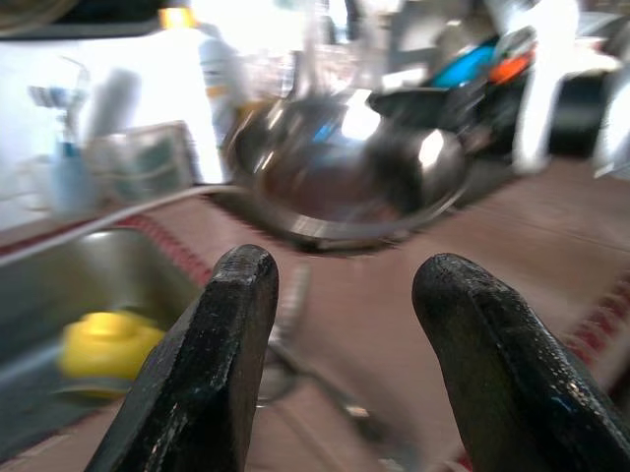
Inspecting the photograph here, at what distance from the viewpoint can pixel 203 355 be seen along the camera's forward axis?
0.197 feet

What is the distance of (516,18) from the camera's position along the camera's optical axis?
21.0cm

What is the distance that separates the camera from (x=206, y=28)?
1.950 feet

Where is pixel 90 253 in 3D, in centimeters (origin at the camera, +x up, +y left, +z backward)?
(-2.3, 28.6, -49.4)

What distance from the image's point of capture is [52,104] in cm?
43.3

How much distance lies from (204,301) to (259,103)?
610 mm

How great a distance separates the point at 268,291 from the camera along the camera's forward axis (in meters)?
0.092

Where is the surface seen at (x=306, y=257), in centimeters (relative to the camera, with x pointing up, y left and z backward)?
(-2.0, 1.1, -35.2)

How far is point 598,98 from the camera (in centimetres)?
19.4

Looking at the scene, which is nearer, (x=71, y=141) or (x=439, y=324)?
(x=439, y=324)

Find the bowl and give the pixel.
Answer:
[346,182]

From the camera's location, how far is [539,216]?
385mm

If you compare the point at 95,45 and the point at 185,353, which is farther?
the point at 95,45

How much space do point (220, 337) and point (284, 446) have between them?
160 mm

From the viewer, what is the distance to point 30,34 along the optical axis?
1.510 feet

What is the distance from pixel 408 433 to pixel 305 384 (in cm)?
6.2

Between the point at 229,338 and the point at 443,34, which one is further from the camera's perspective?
the point at 443,34

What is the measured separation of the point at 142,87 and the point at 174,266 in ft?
1.012
